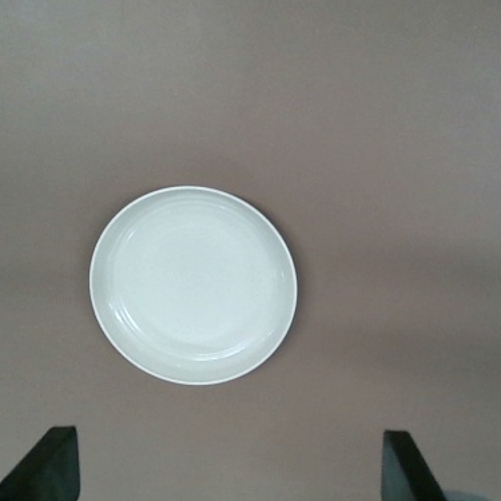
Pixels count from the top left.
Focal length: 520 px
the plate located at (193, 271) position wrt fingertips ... 6.1 cm to the left, 0.1 cm up and 34.9 cm forward
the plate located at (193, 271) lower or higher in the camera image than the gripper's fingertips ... higher
